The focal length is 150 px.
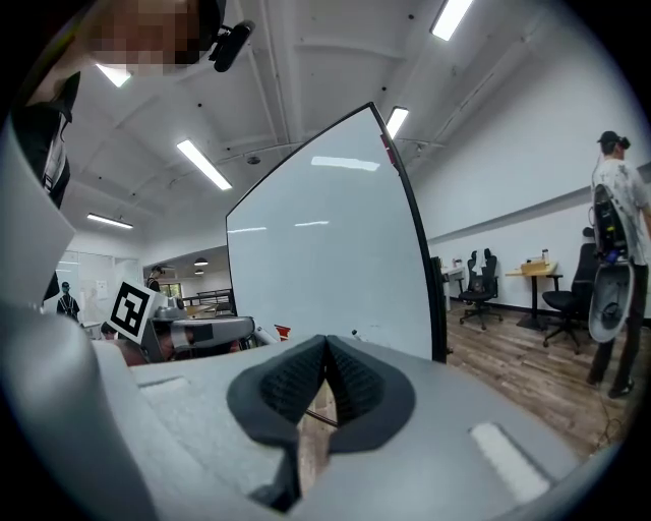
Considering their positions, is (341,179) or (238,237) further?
(238,237)

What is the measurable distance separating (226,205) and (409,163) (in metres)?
4.359

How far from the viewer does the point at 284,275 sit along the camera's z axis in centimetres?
66.3

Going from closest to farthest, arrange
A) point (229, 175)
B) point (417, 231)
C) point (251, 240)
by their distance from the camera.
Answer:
point (417, 231) → point (251, 240) → point (229, 175)

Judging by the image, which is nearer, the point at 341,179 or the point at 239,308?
the point at 341,179

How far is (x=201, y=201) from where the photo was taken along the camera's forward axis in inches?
121.15

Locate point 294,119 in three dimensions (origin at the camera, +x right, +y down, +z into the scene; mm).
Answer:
(-484, -2087, 1797)

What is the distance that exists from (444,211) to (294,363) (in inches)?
142.76

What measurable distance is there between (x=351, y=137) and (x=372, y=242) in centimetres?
38.4

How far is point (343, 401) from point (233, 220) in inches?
46.41

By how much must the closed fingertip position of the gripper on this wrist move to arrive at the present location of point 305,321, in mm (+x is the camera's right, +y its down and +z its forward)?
(-80, 202, 496)

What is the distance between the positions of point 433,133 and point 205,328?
3668 millimetres

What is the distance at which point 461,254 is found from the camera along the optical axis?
2.424m

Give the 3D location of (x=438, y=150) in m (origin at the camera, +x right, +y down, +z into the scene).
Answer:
(2.257, -2.199, 2.288)

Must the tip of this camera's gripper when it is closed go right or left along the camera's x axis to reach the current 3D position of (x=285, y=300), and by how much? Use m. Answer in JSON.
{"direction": "left", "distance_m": 0.181}

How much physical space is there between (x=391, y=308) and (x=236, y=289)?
0.995 metres

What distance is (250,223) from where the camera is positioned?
0.825 m

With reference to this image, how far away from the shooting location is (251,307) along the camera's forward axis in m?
0.859

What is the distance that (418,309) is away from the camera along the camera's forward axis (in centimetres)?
36.7

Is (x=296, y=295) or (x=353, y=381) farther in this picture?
(x=296, y=295)

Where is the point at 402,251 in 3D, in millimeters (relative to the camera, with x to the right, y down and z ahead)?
(205, -20, 392)

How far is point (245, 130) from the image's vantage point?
6.331ft

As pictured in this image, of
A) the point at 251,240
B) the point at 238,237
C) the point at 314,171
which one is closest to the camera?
the point at 314,171

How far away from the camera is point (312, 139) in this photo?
554 millimetres

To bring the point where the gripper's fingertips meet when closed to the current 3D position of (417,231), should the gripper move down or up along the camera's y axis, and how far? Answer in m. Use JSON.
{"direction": "up", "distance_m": 0.126}

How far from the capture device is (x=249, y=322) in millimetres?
184

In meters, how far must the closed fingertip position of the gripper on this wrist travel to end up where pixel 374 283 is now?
0.364
